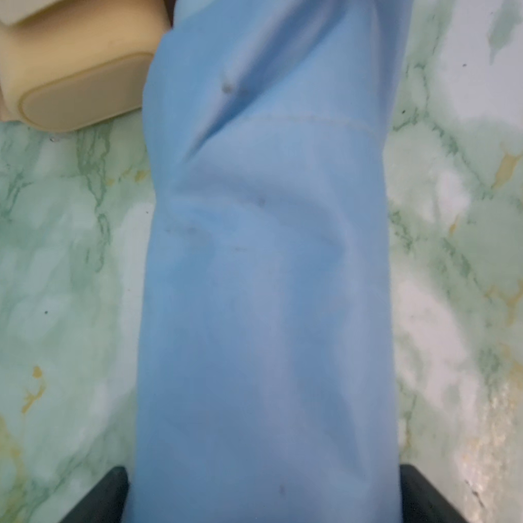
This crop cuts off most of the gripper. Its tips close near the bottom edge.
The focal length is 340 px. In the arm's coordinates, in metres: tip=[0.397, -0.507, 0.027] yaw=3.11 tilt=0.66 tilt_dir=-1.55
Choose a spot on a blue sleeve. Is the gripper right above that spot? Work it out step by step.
Blue sleeve: at (261, 238)
Where the gripper would land: (256, 475)
Gap right in the image ≈ 0.003 m
Gap up in the image ≈ 0.056 m
Image right, in the arm's axes = (cos(yaw), sin(yaw)) = (cos(3.11), sin(3.11)) = (-1.000, 0.032)
Image up, in the arm's axes = (-sin(yaw), cos(yaw)) = (-0.032, -1.000)
Move = gap right × image right + gap up × image up = 0.003 × (-1.000, 0.032) + 0.056 × (-0.032, -1.000) = (-0.005, -0.056) m
Goal = tip + move = (0.397, -0.507) + (-0.005, -0.056) = (0.392, -0.563) m
Length of the move = √((-0.005)² + (-0.056)²) = 0.056 m
Lined up (within 0.02 m)? 0.056 ≥ 0.02, so no
